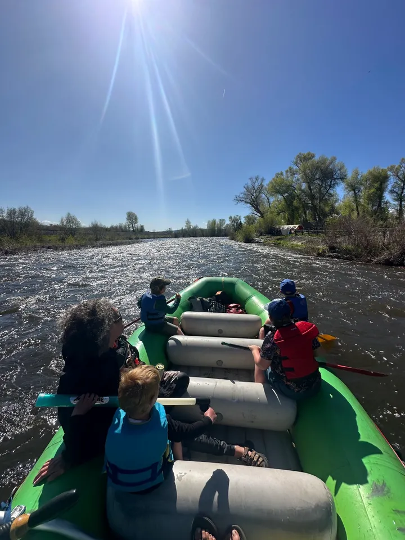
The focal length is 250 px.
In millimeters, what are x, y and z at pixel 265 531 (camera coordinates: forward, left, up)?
(1352, -343, -1430)

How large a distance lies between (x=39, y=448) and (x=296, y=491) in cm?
298

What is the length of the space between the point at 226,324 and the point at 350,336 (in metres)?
3.33

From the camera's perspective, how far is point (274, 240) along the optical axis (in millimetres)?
29047

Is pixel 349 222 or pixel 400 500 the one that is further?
pixel 349 222

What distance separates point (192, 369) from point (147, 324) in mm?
939

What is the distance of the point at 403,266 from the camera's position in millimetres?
12211

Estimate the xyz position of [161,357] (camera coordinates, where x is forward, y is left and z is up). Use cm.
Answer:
(342, 56, -121)

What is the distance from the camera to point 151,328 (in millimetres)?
3715

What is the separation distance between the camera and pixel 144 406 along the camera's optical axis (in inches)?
54.6

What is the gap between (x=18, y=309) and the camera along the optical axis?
7691 millimetres

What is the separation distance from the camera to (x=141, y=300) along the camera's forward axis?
12.8 feet

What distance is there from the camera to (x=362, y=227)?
14.0 meters

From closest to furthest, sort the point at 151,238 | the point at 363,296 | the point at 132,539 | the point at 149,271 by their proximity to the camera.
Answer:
the point at 132,539
the point at 363,296
the point at 149,271
the point at 151,238

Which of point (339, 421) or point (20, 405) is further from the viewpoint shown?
point (20, 405)

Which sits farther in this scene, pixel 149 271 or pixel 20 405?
pixel 149 271

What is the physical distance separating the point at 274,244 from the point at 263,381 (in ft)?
84.7

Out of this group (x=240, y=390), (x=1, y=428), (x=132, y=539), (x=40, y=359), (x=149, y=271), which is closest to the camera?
(x=132, y=539)

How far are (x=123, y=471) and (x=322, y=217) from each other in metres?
37.6

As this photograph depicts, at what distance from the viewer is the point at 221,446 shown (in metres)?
2.08

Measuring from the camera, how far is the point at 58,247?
25.5m

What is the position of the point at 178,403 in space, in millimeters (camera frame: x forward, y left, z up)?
(1848, 183, -1000)

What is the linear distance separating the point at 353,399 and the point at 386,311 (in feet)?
19.5
